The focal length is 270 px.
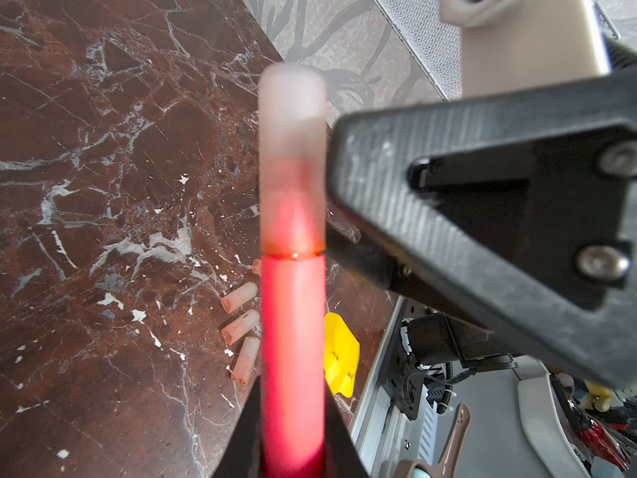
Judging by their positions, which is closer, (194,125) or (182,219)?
(182,219)

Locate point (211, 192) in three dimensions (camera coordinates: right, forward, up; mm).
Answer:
(-125, 300, 51)

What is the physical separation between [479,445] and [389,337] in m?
0.23

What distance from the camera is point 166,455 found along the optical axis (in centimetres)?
17.7

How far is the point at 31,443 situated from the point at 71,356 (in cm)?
4.4

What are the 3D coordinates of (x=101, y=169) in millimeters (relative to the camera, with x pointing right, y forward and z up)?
(-197, 223, 58)

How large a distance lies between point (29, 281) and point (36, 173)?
8.3 cm

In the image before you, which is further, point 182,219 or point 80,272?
point 182,219

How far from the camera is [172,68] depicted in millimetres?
338

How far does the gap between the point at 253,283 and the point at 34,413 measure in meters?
0.18

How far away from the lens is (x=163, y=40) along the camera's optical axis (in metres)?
0.35

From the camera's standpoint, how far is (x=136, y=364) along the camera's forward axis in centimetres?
18.5

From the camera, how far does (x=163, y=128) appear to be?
11.36 inches

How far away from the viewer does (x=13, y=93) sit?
0.652 ft

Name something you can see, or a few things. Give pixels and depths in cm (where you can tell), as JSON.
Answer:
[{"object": "loose caps", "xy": [240, 327], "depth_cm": 24.1}, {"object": "pale cap", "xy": [292, 165]}]

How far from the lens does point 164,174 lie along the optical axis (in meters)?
0.27

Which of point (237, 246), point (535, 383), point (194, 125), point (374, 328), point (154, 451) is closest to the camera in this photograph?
point (154, 451)

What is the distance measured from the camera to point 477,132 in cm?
5.5
